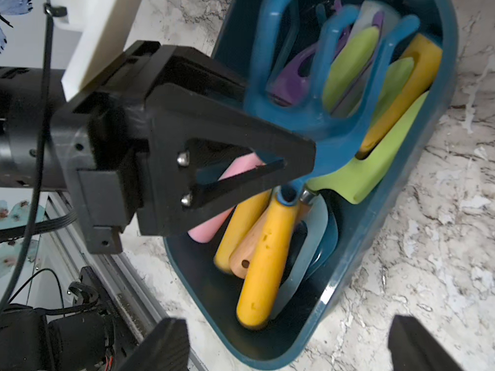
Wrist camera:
> fingers to the yellow handle seen at (x=264, y=277) how far
(in m)
0.131 m, roughly.
